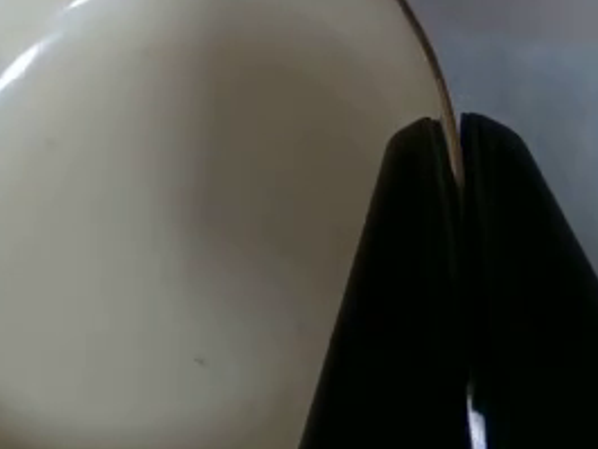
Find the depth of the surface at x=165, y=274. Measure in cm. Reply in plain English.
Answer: Around 17.2 cm.
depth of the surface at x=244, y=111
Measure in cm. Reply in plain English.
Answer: About 16.7 cm from the camera.
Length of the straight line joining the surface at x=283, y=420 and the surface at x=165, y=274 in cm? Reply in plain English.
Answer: roughly 4.2 cm
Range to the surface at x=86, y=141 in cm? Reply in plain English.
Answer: Estimated at 17.8 cm.
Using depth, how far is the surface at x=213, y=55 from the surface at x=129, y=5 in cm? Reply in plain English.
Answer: They're about 2.4 cm apart.
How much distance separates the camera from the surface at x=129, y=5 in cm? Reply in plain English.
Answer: 17.4 cm.
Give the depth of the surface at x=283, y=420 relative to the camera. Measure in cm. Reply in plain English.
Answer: 15.5 cm, roughly.
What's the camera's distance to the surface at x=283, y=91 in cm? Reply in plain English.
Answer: It's 16.2 cm away.
